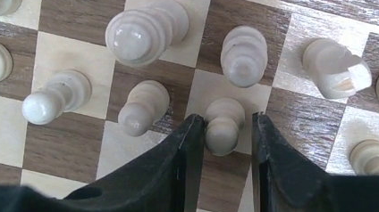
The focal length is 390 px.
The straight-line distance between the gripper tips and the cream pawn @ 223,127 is 5 millimeters.
